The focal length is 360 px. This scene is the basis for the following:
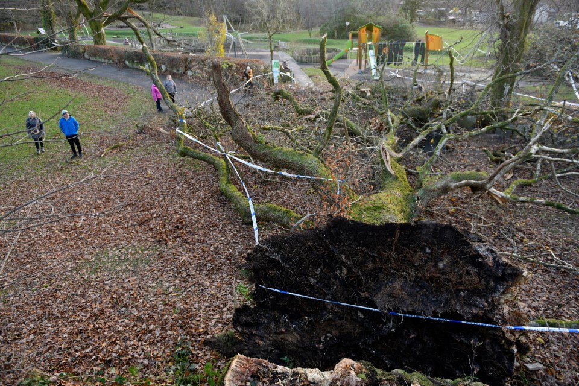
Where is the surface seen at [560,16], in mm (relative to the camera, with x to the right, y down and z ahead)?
(8688, -5666, 11531)

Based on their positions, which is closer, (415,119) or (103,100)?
(415,119)

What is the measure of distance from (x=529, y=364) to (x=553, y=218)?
4291 mm

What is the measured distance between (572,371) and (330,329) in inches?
101

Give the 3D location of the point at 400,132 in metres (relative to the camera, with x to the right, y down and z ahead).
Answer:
(3.31, -1.80, 10.69)

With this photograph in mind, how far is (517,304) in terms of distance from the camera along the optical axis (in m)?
3.88

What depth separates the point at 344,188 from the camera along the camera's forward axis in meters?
5.67

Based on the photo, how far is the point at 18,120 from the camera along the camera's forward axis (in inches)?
531

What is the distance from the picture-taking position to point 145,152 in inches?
434

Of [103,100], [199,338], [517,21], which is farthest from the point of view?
[103,100]

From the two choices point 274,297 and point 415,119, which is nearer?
point 274,297

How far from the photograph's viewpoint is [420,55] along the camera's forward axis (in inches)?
795

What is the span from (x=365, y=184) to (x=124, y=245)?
4595mm

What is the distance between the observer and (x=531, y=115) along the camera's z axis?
26.4 feet

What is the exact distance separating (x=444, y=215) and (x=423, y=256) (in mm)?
3702

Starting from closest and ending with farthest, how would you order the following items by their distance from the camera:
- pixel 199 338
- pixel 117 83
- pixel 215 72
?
pixel 199 338
pixel 215 72
pixel 117 83

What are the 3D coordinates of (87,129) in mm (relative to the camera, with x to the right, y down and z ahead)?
(-7177, -2264, 12773)

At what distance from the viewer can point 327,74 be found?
522 centimetres

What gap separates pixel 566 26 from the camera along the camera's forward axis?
10.9 meters

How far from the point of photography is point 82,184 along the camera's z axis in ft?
30.2

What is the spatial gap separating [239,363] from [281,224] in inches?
137

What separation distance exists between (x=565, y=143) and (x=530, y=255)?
17.0ft

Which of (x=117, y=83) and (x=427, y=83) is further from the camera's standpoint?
(x=117, y=83)
